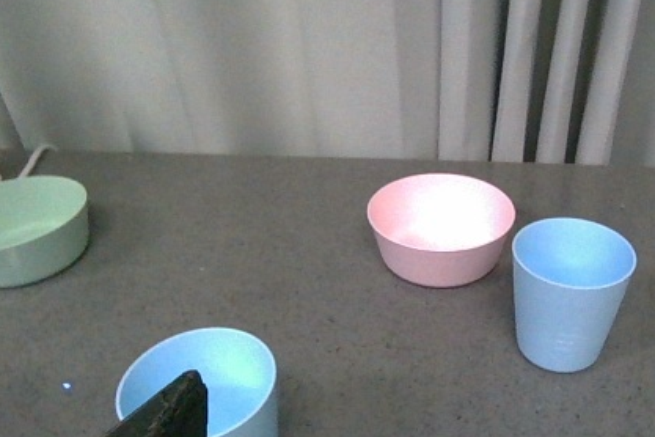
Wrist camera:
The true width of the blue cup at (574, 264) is 6.7 cm.
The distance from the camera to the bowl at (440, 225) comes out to 55.9 cm.
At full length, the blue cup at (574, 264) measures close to 10.2 cm.
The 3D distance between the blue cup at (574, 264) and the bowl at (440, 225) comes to 15.5 cm.
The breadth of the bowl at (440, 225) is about 11.0 cm.
